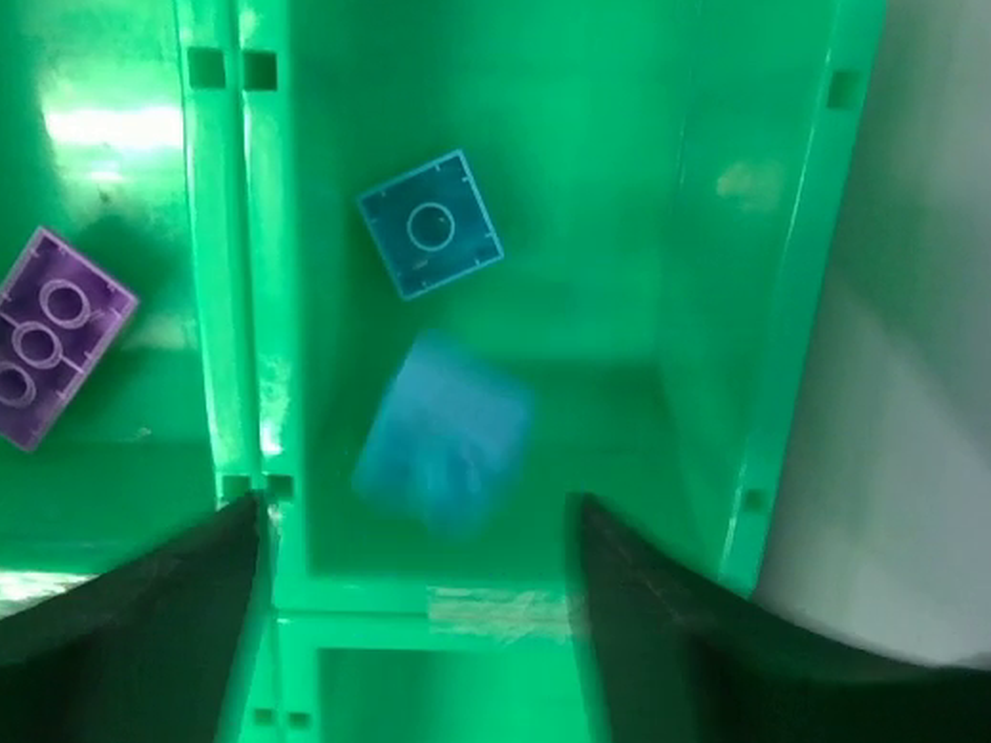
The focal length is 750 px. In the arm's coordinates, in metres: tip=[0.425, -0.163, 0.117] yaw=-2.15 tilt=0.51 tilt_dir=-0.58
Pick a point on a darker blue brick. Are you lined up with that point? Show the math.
Darker blue brick: at (428, 224)
Where the gripper would land: (424, 416)
Gap right in the picture ≈ 0.001 m
Gap up in the picture ≈ 0.046 m
Picture right, in the arm's axes = (cos(yaw), sin(yaw)) = (cos(-2.15), sin(-2.15)) = (-0.547, -0.837)
Picture up, in the arm's axes = (-sin(yaw), cos(yaw)) = (0.837, -0.547)
Move = gap right · picture right + gap up · picture up = 0.001 · (-0.547, -0.837) + 0.046 · (0.837, -0.547) = (0.038, -0.026) m
New position = tip + move = (0.425, -0.163) + (0.038, -0.026) = (0.463, -0.189) m
Distance to move = √(0.038² + (-0.026)²) = 0.046 m
Lined up (within 0.02 m)? 0.046 ≥ 0.02, so no
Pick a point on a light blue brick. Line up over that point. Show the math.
Light blue brick: at (443, 436)
Where the gripper would land: (424, 416)
Gap right in the picture ≈ 0.006 m
Gap up in the picture ≈ -0.005 m
Picture right, in the arm's axes = (cos(yaw), sin(yaw)) = (cos(-2.15), sin(-2.15)) = (-0.547, -0.837)
Picture up, in the arm's axes = (-sin(yaw), cos(yaw)) = (0.837, -0.547)
Move = gap right · picture right + gap up · picture up = 0.006 · (-0.547, -0.837) + (-0.005) · (0.837, -0.547) = (-0.007, -0.002) m
New position = tip + move = (0.425, -0.163) + (-0.007, -0.002) = (0.418, -0.165) m
Distance to move = √((-0.007)² + (-0.002)²) = 0.007 m
Lined up before moving (within 0.02 m)? 0.007 < 0.02, so yes
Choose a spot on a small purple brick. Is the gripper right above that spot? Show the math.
Small purple brick: at (41, 337)
Where the gripper would land: (424, 416)
Gap right in the picture ≈ -0.114 m
Gap up in the picture ≈ 0.014 m
Picture right, in the arm's axes = (cos(yaw), sin(yaw)) = (cos(-2.15), sin(-2.15)) = (-0.547, -0.837)
Picture up, in the arm's axes = (-sin(yaw), cos(yaw)) = (0.837, -0.547)
Move = gap right · picture right + gap up · picture up = -0.114 · (-0.547, -0.837) + 0.014 · (0.837, -0.547) = (0.074, 0.088) m
New position = tip + move = (0.425, -0.163) + (0.074, 0.088) = (0.499, -0.075) m
Distance to move = √(0.074² + 0.088²) = 0.115 m
Lined up (within 0.02 m)? 0.115 ≥ 0.02, so no
